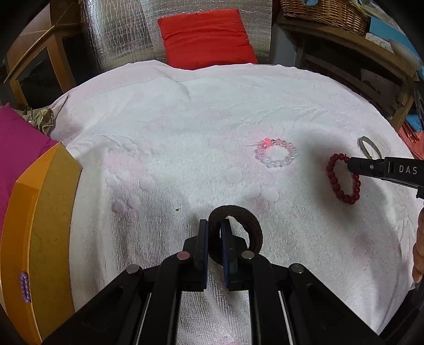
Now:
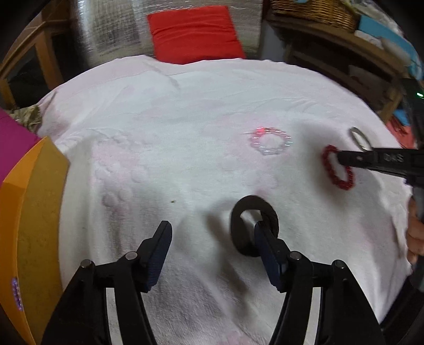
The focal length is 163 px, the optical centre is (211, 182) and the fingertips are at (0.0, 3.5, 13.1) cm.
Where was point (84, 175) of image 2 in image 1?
[95, 182]
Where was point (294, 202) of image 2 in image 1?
[294, 216]
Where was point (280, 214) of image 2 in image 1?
[278, 228]
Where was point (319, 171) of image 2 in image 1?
[324, 185]
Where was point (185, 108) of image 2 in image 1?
[193, 117]
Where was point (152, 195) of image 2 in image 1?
[159, 203]
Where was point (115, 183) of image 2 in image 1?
[125, 191]
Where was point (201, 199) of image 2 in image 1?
[204, 210]
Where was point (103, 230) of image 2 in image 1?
[112, 235]
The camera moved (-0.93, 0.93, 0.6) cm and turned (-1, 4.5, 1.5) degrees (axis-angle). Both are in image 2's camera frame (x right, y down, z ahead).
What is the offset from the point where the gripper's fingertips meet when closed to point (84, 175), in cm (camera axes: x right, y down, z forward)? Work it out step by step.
In image 1: (95, 182)
Lens distortion: too large to triangulate
Estimated depth ≈ 16.2 cm
Right of the camera ≈ -16.4 cm
Down from the camera ≈ -0.8 cm
From the fingertips = (right, down, depth) - fingertips = (-16.4, -0.8, 16.2) - (0.0, 3.5, 13.1) = (-16.4, -4.3, 3.1) cm
Would closing now pinch that exact spot? no
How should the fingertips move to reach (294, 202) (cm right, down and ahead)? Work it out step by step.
In image 1: (294, 216)
Lens distortion: too large to triangulate
Estimated depth ≈ 14.0 cm
Right of the camera ≈ 7.8 cm
Down from the camera ≈ 1.9 cm
From the fingertips = (right, down, depth) - fingertips = (7.8, 1.9, 14.0) - (0.0, 3.5, 13.1) = (7.8, -1.6, 0.9) cm
Would closing now pinch that exact spot? no
